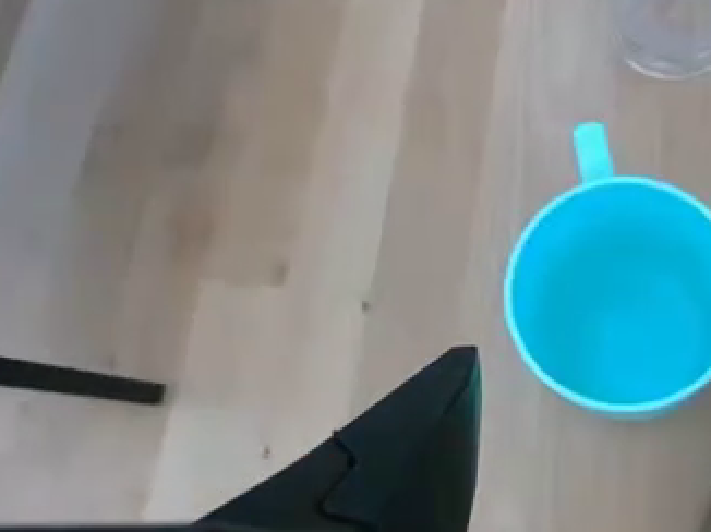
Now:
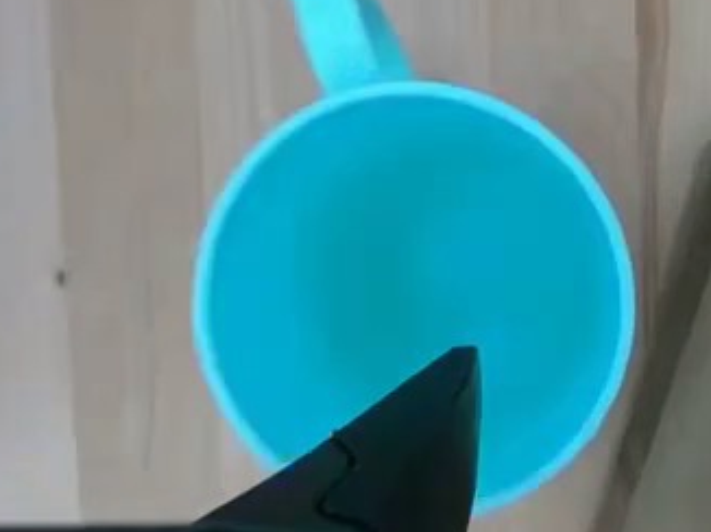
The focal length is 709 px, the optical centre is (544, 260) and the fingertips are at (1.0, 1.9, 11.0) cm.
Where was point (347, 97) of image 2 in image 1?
[603, 181]
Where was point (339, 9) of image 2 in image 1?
[597, 141]
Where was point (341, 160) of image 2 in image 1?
[586, 222]
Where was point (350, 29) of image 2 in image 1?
[602, 150]
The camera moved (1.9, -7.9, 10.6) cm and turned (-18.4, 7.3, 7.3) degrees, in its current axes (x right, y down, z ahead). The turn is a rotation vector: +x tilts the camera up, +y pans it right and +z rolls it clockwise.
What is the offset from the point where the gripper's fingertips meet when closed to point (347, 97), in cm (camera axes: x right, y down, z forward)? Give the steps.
Same point in image 1: (603, 181)
Lens distortion: small
Corrected for the turn = (603, 181) rotated by (18.4, -7.3, -7.3) degrees = (486, -68)
Disparity in y = -68 - 97 = -165 px
Pixels from centre = -68 - 260 = -328 px
Depth = (focal length · move down - pixels from centre · move ahead) / disparity = (709 · (-7.9) - (-328) · 10.6) / (-165) = (-5601.1 - (-3476.8)) / (-165) = -2124.3 / (-165) = 12.9 cm
Right of the camera = (x - centre x) · depth / focal length = (347 - 544) · 12.9 / 709 = -3.6 cm
Down from the camera = (y - centre y) · depth / focal length = (97 - 260) · 12.9 / 709 = -3.0 cm
Offset = (right, down, depth) - fingertips = (-3.6, -3.0, 12.9) - (1.0, 1.9, 11.0) = (-4.6, -4.9, 1.9) cm
Between the fingers? no
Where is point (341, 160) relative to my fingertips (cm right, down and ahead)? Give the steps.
Same point in image 1: (586, 222)
Lens distortion: small
Corrected for the turn = (586, 222) rotated by (18.4, -7.3, -7.3) degrees = (474, -18)
Disparity in y = -18 - 160 = -178 px
Pixels from centre = -18 - 260 = -278 px
Depth = (focal length · move down - pixels from centre · move ahead) / disparity = (709 · (-7.9) - (-278) · 10.6) / (-178) = (-5601.1 - (-2946.8)) / (-178) = -2654.3 / (-178) = 14.9 cm
Right of the camera = (x - centre x) · depth / focal length = (341 - 544) · 14.9 / 709 = -4.3 cm
Down from the camera = (y - centre y) · depth / focal length = (160 - 260) · 14.9 / 709 = -2.1 cm
Offset = (right, down, depth) - fingertips = (-4.3, -2.1, 14.9) - (1.0, 1.9, 11.0) = (-5.3, -4.0, 3.9) cm
Between the fingers? no
